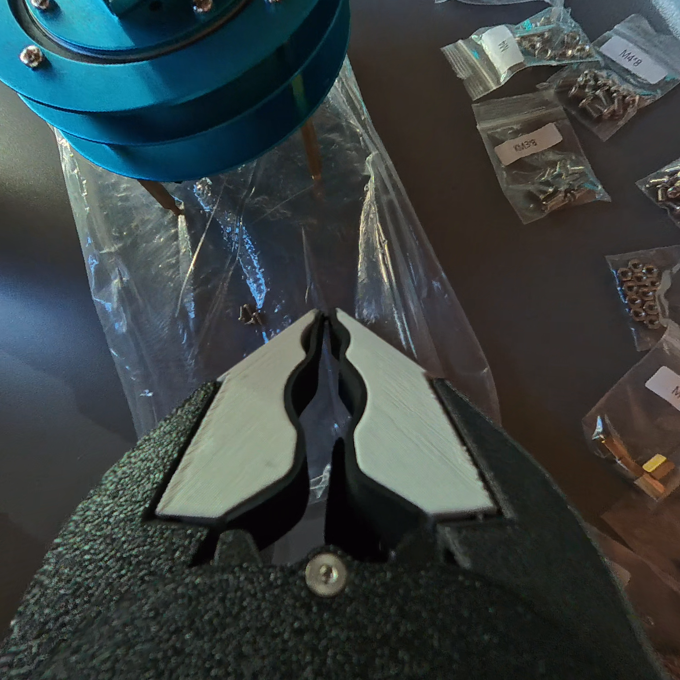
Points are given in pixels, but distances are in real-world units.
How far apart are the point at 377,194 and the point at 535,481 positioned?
0.135 meters

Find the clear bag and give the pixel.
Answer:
[228, 246]

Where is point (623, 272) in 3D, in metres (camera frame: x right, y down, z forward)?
(0.115, -0.027, 0.149)

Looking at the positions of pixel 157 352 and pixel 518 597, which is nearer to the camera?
pixel 518 597

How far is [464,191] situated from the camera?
0.530ft

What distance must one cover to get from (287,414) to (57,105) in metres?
0.106

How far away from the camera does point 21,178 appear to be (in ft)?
0.603

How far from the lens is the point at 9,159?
0.614ft

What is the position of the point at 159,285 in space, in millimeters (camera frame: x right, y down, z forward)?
(-85, -25, 163)

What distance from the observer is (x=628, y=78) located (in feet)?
0.543

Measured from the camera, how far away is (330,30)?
118 millimetres

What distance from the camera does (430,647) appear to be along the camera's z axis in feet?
0.144

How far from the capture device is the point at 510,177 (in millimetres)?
161

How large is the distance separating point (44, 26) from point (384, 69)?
13.8cm

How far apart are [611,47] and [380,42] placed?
0.106 m

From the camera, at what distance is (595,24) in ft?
0.571

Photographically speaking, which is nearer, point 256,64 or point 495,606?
point 495,606
